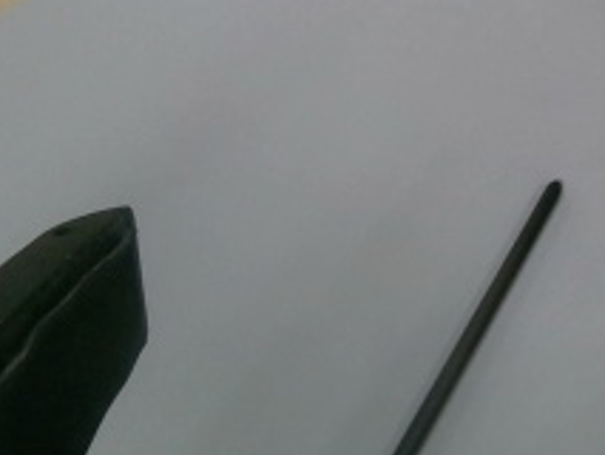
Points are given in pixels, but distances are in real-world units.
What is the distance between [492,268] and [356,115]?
0.08 m

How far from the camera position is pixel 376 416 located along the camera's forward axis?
185 mm

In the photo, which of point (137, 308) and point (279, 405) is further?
point (279, 405)

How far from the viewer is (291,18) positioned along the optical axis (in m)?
0.27

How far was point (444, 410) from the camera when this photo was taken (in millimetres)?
183

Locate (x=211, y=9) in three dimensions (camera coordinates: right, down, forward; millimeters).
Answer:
(-40, -98, 277)

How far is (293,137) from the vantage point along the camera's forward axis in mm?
237

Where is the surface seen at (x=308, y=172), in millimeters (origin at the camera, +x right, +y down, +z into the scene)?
(3, -21, 229)

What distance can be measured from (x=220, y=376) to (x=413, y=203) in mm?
87

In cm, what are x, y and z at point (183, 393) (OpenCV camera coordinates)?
(-3.6, 5.1, 19.7)

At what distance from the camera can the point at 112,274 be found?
8.5cm

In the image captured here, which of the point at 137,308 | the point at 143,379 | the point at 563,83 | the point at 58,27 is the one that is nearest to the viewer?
the point at 137,308

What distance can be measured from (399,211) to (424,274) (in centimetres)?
2.5

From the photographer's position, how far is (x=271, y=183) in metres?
0.23

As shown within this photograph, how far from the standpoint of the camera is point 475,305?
0.20 m

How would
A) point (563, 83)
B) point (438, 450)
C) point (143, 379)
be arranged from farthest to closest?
point (563, 83), point (143, 379), point (438, 450)

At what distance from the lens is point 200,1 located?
0.28 metres

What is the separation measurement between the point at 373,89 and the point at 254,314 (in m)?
0.10

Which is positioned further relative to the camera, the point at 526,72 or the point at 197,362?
the point at 526,72

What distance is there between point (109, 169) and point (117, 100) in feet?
0.11

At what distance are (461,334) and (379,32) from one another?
0.13 metres

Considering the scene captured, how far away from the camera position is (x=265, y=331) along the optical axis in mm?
202
